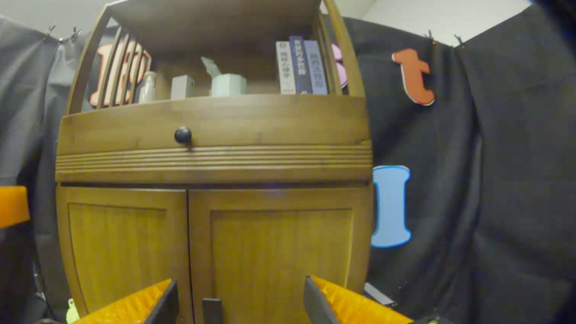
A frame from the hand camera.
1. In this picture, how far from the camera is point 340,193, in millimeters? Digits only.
346
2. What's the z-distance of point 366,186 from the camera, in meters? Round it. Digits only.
0.36
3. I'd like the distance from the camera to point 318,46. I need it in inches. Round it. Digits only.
24
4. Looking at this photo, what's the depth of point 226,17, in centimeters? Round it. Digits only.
64
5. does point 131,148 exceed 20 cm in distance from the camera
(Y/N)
Y
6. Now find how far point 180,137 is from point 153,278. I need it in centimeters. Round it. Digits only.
25
